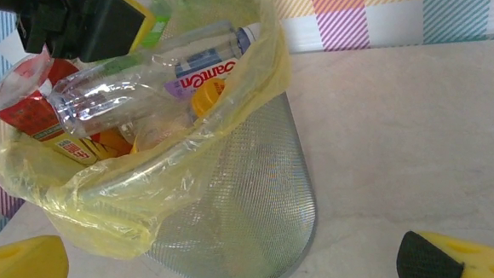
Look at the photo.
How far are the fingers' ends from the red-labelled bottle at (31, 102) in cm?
Approx. 25.2 cm
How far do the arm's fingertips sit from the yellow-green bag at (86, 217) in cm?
Approx. 16.1 cm
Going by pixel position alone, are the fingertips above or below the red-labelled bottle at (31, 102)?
Below
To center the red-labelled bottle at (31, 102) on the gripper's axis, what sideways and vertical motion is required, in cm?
16.5 cm left; 3.3 cm down
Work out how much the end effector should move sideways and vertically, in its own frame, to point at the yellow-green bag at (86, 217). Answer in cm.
9.5 cm left; 8.0 cm down
